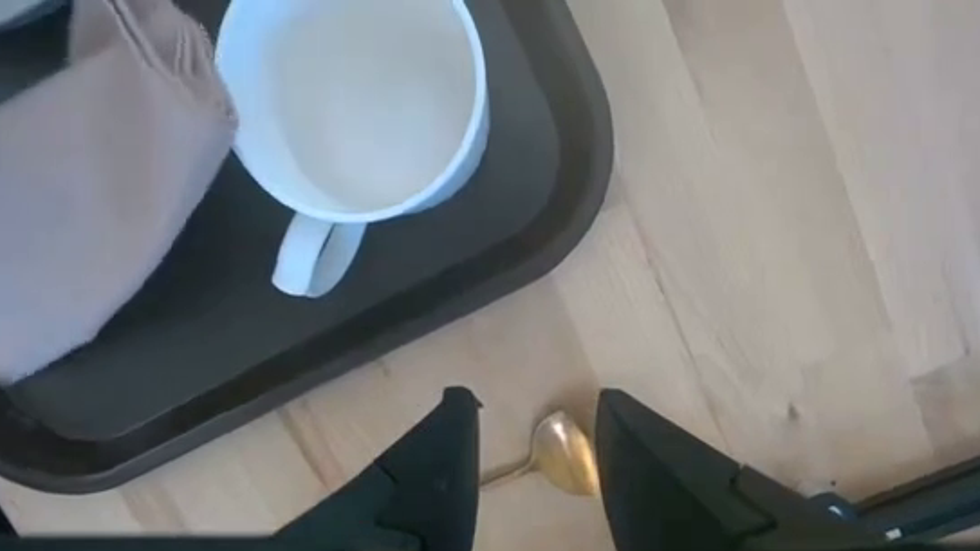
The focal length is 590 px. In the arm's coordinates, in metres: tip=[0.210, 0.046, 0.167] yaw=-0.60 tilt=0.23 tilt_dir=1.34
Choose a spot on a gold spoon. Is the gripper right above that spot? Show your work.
Gold spoon: at (565, 457)
Spot straight below the gripper: (540, 309)
Error right in the picture: about 0.015 m
Error up in the picture: about -0.076 m
Picture right, in the arm's axes = (cos(yaw), sin(yaw)) = (cos(-0.60), sin(-0.60)) = (0.825, -0.565)
Picture up, in the arm's axes = (-sin(yaw), cos(yaw)) = (0.565, 0.825)
Move = error right * picture right + error up * picture up = 0.015 * (0.825, -0.565) + (-0.076) * (0.565, 0.825) = (-0.031, -0.071) m
Goal = tip + move = (0.210, 0.046) + (-0.031, -0.071) = (0.179, -0.025) m
Distance to move = sqrt((-0.031)^2 + (-0.071)^2) = 0.077 m
Lined up (within 0.02 m)? 0.077 >= 0.02, so no
